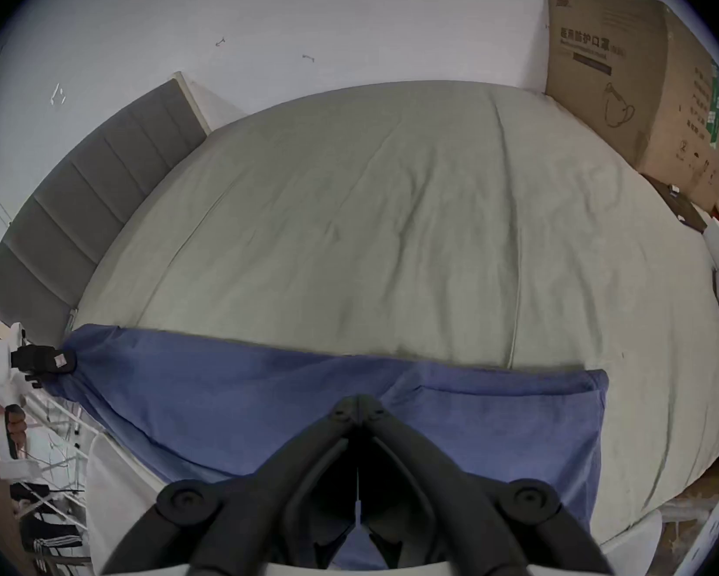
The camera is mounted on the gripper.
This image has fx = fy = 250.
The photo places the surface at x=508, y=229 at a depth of 236 mm.
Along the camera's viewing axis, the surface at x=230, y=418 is 173 mm out.
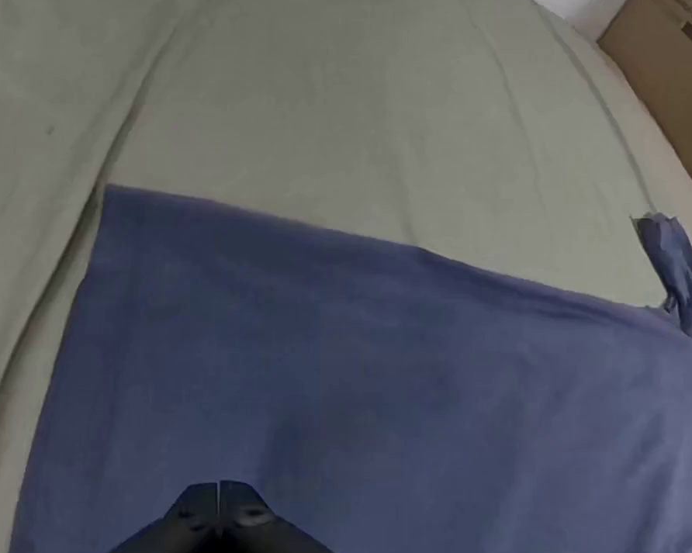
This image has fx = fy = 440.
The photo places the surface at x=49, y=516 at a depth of 99 mm.
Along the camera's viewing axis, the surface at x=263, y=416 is 149 mm out.
